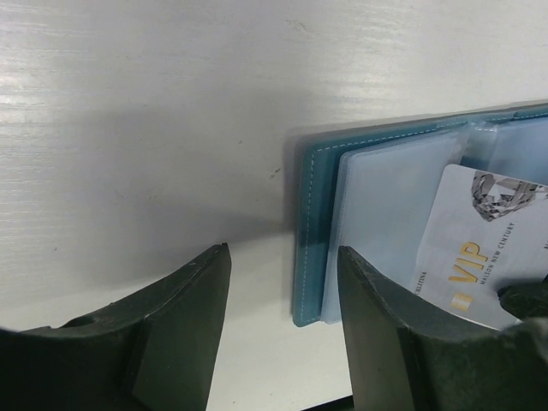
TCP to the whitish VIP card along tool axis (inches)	0.7
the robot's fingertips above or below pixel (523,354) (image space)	above
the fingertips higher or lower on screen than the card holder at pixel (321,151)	lower
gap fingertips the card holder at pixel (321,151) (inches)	1.7
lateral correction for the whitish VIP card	right
